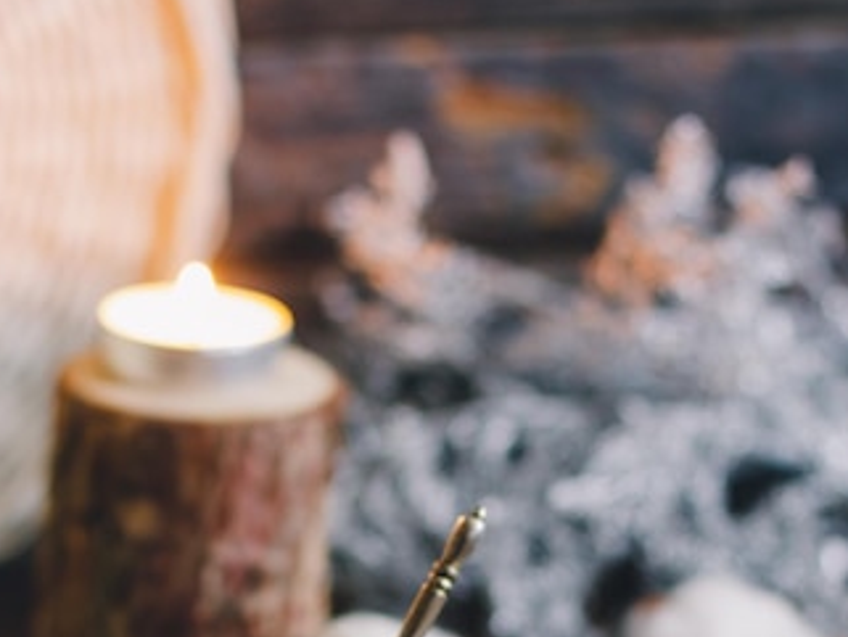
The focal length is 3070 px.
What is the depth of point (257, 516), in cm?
70.6
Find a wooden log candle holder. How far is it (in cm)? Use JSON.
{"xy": [186, 522], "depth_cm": 70.1}
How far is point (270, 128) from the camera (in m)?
0.871
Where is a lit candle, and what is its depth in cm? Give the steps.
Pixel: (191, 329)
Edges: (99, 331), (291, 326)
Size in pixels = sqrt((291 - 99)**2 + (331 - 326)**2) = 192 px
True size ~ 4.4 cm
Distance = focal length * true size / size in pixels = 3070 * 4.4 / 192 = 70.4 cm
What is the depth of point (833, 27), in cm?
87.9
